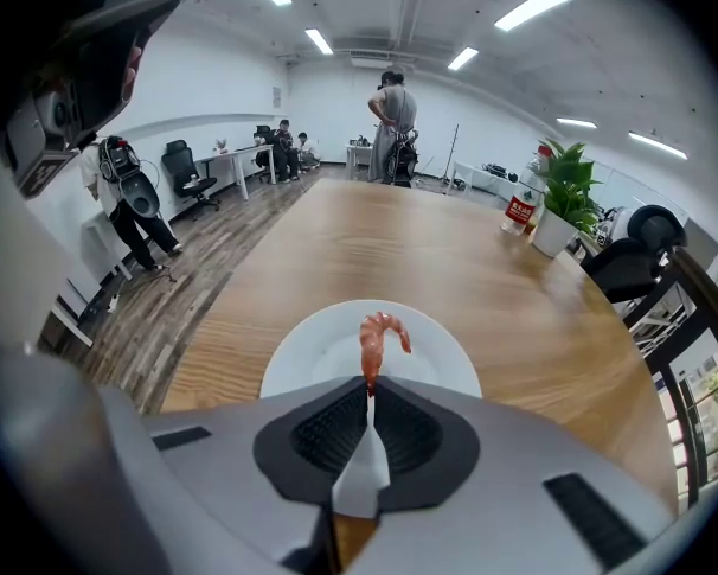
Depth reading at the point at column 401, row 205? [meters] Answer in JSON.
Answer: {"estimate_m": 0.403}
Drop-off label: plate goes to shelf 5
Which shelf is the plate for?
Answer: The plate goes to shelf 5.
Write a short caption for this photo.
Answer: A gripper works over a white plate on a wooden table while people stand and sit in the room behind.
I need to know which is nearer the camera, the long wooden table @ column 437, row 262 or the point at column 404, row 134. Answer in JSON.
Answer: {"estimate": "long wooden table @ column 437, row 262"}
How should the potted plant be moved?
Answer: Hold it by its white pot and keep it upright so the leaves aren't damaged and nothing spills.
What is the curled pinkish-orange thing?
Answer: It is a shrimp.
